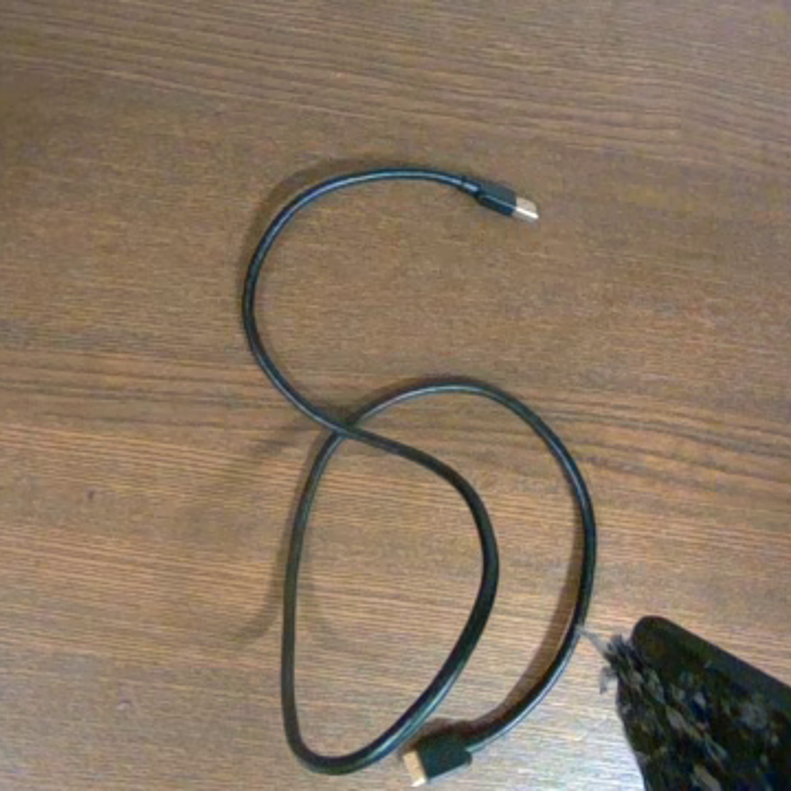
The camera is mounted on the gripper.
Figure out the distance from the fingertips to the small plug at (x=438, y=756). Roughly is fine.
25 cm
